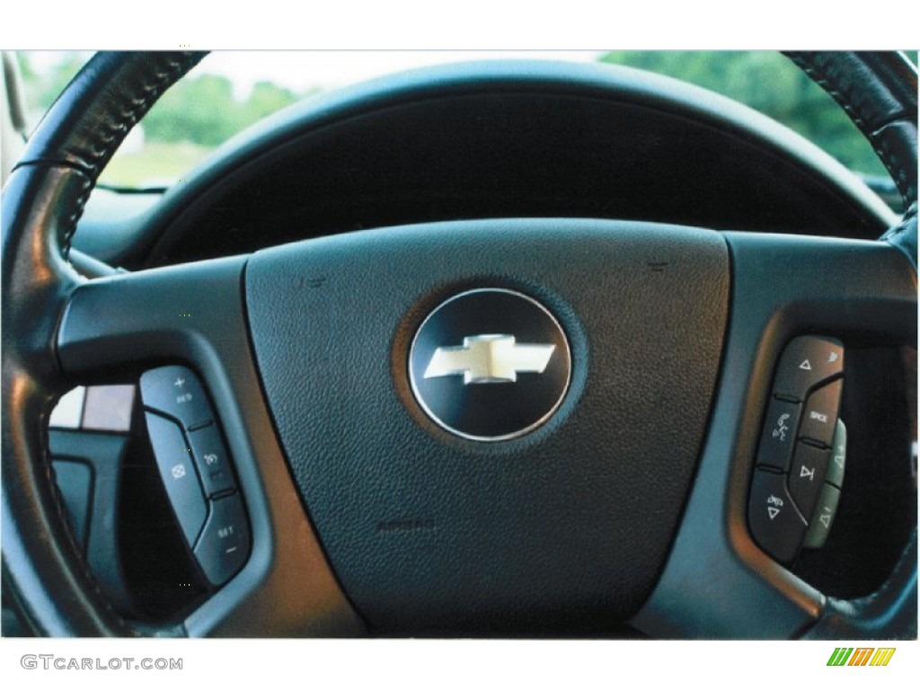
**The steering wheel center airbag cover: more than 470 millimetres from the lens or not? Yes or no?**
Yes

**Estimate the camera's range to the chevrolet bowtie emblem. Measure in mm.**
~663 millimetres

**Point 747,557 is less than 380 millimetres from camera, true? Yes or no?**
No

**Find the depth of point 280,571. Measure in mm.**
~675 millimetres

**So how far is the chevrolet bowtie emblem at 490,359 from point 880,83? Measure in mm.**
~200 millimetres

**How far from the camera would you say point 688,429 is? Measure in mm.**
~676 millimetres

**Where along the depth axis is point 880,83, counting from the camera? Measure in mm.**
~674 millimetres

